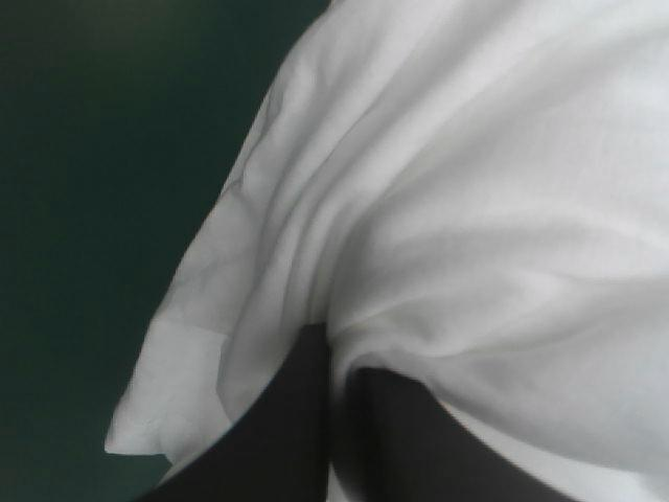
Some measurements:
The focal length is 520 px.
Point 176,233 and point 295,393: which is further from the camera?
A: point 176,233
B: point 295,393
A

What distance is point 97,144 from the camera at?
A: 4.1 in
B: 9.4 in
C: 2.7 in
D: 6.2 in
D

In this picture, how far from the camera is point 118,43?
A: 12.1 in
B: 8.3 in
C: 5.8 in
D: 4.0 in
C

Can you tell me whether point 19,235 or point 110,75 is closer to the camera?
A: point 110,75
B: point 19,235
A

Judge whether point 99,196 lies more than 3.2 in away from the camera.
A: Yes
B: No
A

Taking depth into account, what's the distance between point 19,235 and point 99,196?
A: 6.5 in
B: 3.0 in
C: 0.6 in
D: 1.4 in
D

